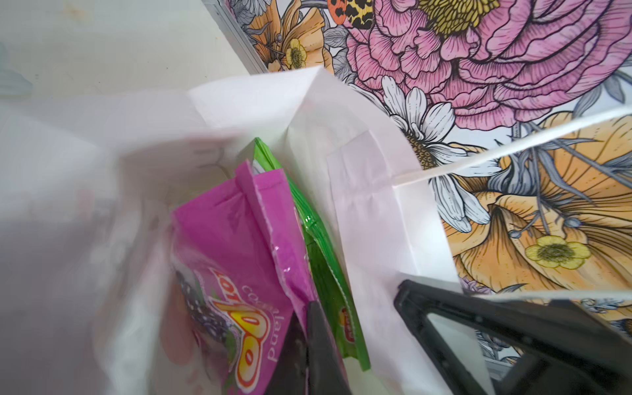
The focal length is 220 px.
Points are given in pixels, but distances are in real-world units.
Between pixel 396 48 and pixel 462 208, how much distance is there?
0.900 ft

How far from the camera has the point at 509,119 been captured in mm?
294

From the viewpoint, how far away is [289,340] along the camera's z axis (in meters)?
0.07

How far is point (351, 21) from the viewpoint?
361mm

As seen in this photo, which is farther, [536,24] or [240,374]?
[536,24]

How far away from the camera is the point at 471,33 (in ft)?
0.91

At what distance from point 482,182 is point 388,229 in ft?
1.05

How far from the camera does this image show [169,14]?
15.17 inches

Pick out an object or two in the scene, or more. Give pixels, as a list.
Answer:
- magenta pouch (236, 266)
- green chip bag (317, 246)

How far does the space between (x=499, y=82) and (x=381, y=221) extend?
0.29 m

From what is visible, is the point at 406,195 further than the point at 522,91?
No

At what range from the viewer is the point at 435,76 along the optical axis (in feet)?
1.06

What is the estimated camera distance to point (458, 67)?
301mm

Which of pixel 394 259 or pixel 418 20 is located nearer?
pixel 394 259

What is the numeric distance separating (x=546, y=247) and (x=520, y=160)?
14.2cm

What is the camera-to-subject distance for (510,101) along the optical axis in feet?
0.93

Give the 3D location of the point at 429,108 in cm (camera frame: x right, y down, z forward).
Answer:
(18.9, -12.3, 34.9)

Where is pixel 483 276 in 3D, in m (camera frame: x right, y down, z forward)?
(0.336, 0.154, 0.426)
